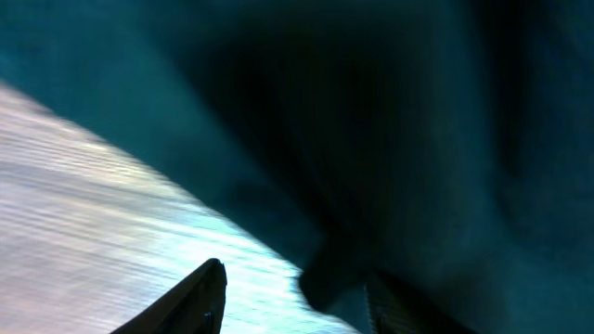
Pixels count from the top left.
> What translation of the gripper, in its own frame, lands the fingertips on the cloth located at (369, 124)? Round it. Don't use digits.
right: three centimetres; up: four centimetres; forward: four centimetres
